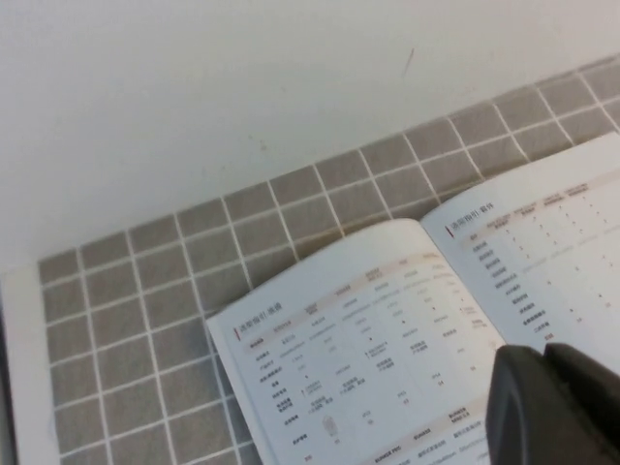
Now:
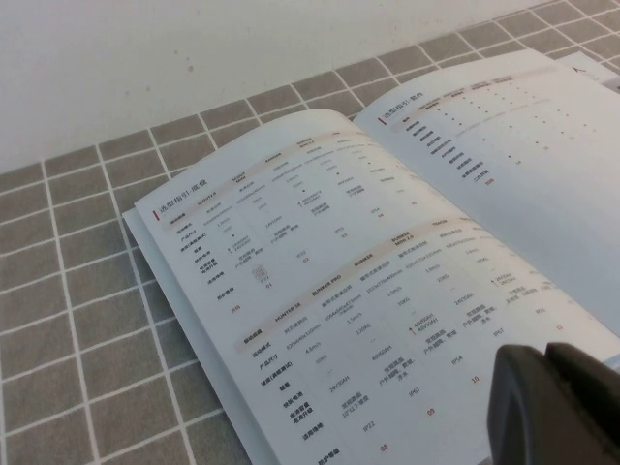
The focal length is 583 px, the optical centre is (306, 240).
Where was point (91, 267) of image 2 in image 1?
[180, 373]
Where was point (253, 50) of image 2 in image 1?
[328, 131]
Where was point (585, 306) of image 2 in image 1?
out of view
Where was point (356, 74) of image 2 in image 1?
[426, 141]
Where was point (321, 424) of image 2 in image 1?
out of view
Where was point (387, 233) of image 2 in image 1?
[445, 406]
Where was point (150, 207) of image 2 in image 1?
[231, 323]
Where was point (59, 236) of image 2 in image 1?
[151, 331]
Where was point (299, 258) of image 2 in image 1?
[365, 418]
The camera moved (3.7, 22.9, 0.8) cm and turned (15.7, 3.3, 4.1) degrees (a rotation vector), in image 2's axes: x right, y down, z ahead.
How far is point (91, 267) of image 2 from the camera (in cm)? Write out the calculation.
Match in image 1: (180, 373)
Lens distortion: small
With the camera's turn undone = (180, 373) rotated by (-15.7, -3.3, -4.1) degrees = (145, 572)
Disparity in y = 572 - 267 = 305 px
Pixels from centre = 572 - 240 = 332 px
Depth = (focal length × move down - pixels from centre × move ahead) / disparity = (583 × 22.9 - 332 × 0.8) / 305 = (13350.7 - 265.6) / 305 = 13085.1 / 305 = 42.9 cm
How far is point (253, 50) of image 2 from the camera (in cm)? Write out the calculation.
Match in image 1: (328, 131)
Lens distortion: small
With the camera's turn undone = (328, 131) rotated by (-15.7, -3.3, -4.1) degrees = (292, 292)
Disparity in y = 292 - 50 = 242 px
Pixels from centre = 292 - 240 = 52 px
Depth = (focal length × move down - pixels from centre × move ahead) / disparity = (583 × 22.9 - 52 × 0.8) / 242 = (13350.7 - 41.6) / 242 = 13309.1 / 242 = 55.0 cm
